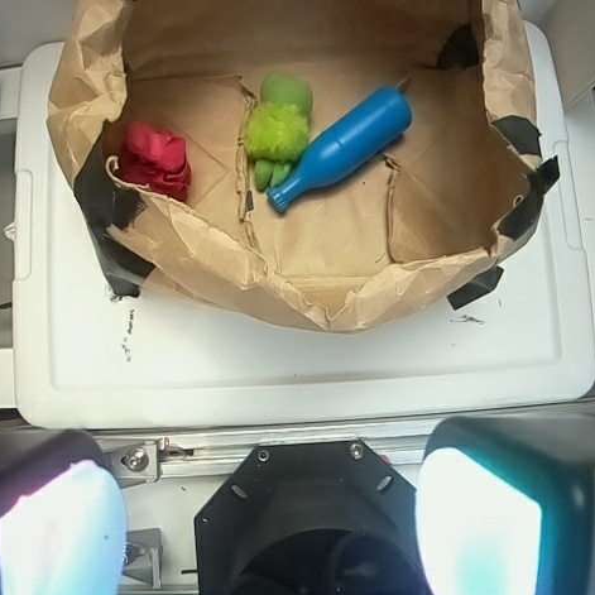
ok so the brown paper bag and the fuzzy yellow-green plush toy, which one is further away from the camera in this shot The fuzzy yellow-green plush toy, by depth.
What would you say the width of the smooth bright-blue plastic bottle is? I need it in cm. Looks like 3.3 centimetres.
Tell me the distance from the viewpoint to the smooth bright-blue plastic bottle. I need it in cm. 27.0 centimetres from the camera.
